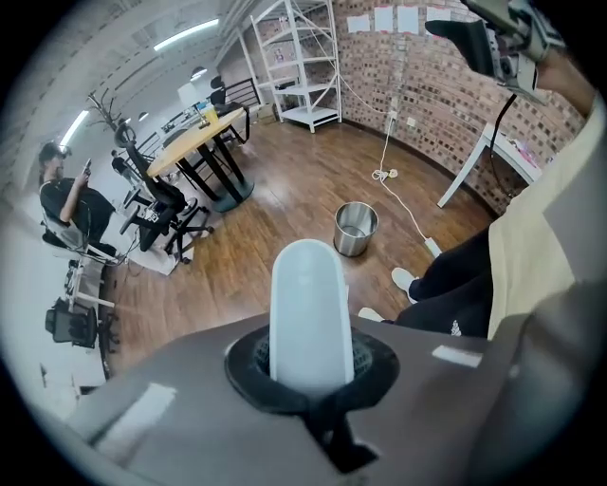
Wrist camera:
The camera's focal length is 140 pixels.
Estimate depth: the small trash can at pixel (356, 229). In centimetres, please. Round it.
101 centimetres
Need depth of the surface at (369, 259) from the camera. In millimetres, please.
920 millimetres
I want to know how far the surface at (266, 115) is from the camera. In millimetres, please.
2209 millimetres
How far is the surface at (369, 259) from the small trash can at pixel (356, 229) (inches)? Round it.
9 inches
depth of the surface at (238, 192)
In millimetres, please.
1433 millimetres
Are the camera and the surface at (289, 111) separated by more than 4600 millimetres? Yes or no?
no
